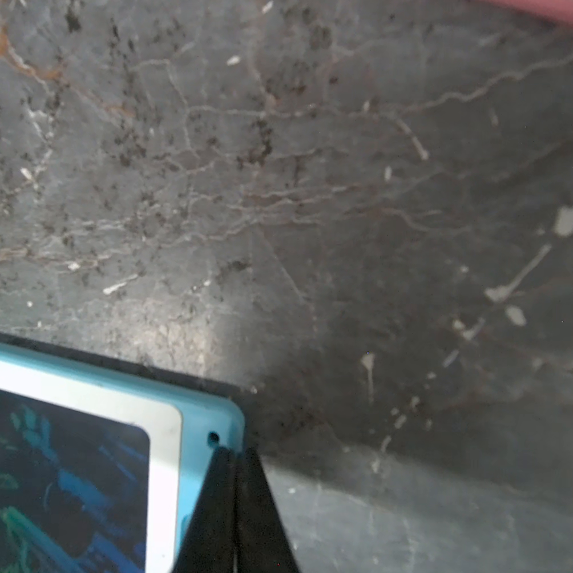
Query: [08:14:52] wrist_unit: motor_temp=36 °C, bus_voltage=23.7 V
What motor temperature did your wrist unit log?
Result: 36 °C
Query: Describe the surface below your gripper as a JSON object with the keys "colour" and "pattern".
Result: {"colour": "dark grey", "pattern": "marble-like, with pale veins and white flecks"}
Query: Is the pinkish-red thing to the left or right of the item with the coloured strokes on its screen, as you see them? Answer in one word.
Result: Right
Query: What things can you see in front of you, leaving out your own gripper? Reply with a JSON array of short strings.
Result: ["tablet-like device with a light blue case and a dark screen", "pinkish-red object at the edge of the view"]
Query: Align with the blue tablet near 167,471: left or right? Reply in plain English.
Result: For alignment with the blue tablet near 167,471, the direction of travel is left.
